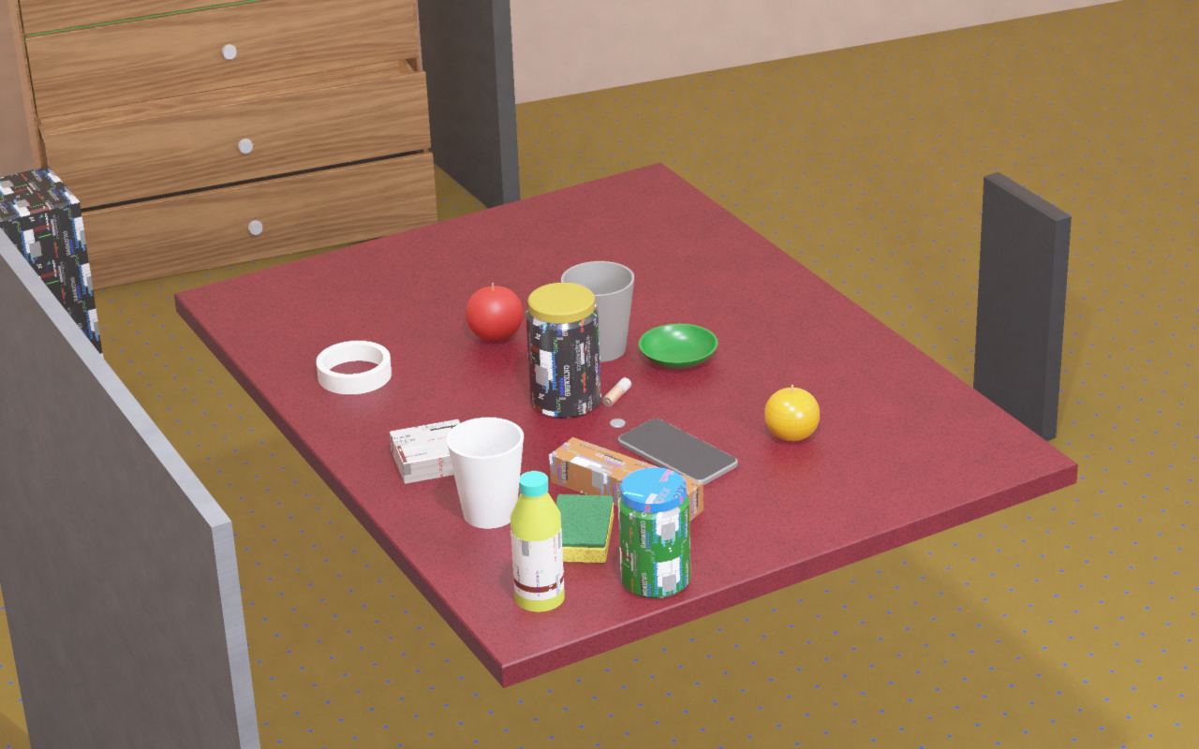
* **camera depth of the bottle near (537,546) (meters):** 2.65
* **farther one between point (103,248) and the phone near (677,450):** point (103,248)
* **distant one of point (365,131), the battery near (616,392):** point (365,131)
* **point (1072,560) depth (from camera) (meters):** 3.91
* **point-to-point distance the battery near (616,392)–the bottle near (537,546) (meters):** 0.45
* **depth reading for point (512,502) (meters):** 2.83
